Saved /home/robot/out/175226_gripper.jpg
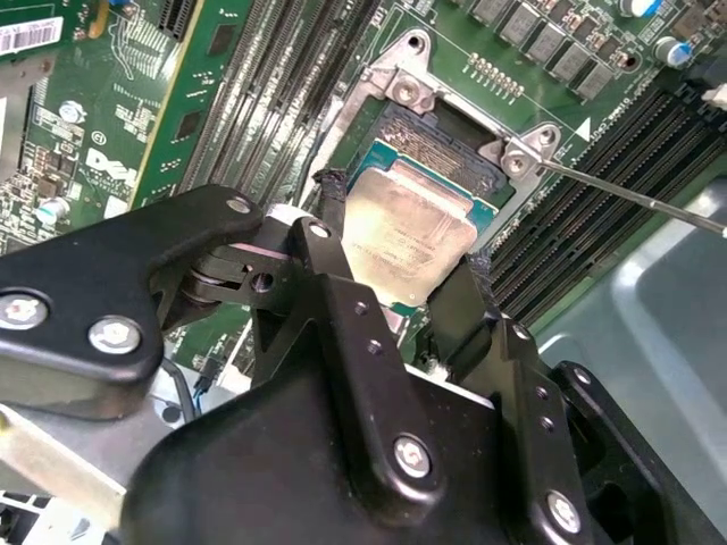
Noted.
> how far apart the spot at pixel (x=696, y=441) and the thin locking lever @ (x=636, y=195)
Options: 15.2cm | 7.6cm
7.6cm
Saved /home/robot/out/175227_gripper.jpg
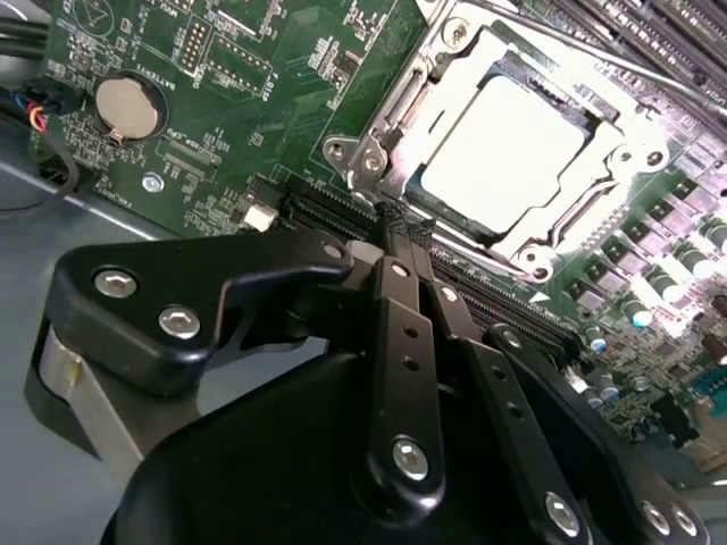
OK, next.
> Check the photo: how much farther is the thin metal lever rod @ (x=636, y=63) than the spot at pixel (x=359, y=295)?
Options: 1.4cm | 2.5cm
2.5cm
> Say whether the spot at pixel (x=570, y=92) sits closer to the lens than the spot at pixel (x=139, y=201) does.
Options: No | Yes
Yes
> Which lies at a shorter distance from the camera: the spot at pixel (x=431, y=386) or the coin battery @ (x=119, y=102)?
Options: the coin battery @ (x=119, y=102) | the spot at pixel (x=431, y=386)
the spot at pixel (x=431, y=386)
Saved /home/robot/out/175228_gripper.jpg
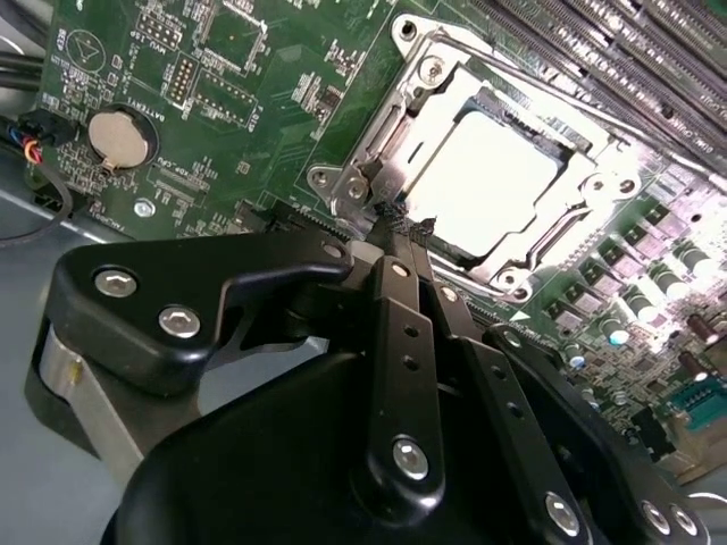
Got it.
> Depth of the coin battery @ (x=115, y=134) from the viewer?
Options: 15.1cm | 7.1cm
15.1cm
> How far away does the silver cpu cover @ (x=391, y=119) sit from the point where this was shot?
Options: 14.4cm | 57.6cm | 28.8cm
14.4cm
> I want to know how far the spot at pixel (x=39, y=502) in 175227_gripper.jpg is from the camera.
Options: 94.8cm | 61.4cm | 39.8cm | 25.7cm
25.7cm
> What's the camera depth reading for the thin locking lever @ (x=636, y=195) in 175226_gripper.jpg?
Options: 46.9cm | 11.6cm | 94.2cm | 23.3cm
11.6cm
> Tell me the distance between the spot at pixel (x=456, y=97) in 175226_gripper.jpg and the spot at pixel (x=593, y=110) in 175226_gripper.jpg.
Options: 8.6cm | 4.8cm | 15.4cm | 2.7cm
4.8cm
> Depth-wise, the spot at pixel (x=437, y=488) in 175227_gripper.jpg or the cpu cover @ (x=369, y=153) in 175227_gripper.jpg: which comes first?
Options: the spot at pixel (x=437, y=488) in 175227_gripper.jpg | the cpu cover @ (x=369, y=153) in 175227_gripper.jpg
the spot at pixel (x=437, y=488) in 175227_gripper.jpg
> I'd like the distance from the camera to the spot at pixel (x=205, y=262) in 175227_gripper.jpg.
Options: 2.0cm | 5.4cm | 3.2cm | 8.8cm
8.8cm
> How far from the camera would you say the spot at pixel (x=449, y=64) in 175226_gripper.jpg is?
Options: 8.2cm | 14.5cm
14.5cm
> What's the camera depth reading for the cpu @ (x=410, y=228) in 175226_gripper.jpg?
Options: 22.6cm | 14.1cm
14.1cm
